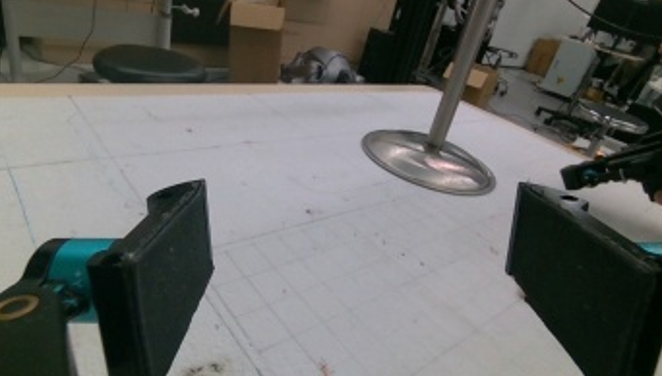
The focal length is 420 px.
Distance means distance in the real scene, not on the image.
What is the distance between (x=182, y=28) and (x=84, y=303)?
2.56 m

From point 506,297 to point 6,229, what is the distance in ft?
1.00

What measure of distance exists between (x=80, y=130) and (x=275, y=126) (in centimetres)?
18.3

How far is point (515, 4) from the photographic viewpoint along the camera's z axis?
435.6cm

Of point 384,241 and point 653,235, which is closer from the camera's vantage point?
point 384,241

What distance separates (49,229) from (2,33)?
91.11 inches

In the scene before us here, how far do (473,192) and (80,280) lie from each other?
38.7 cm

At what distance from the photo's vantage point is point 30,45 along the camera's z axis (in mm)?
1784

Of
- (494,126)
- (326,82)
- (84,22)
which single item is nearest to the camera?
(494,126)

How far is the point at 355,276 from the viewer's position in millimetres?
263

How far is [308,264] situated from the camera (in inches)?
10.32

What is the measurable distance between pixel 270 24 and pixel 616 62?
9.402 feet

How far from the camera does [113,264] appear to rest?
0.06 meters

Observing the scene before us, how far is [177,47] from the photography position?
2374mm

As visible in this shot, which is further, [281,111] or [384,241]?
[281,111]

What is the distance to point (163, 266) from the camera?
7.2cm

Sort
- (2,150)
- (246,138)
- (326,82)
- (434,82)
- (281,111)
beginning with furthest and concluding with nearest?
1. (434,82)
2. (326,82)
3. (281,111)
4. (246,138)
5. (2,150)

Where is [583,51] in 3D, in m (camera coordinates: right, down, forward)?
(2.157, -1.167, 3.622)

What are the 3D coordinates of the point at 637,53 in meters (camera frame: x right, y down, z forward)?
(2.352, -1.033, 3.259)

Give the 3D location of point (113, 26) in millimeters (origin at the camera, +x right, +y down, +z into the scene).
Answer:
(-955, -709, 1801)

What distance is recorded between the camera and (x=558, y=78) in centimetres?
384.3

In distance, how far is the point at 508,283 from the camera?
0.29 meters

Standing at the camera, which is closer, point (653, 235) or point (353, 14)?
point (653, 235)
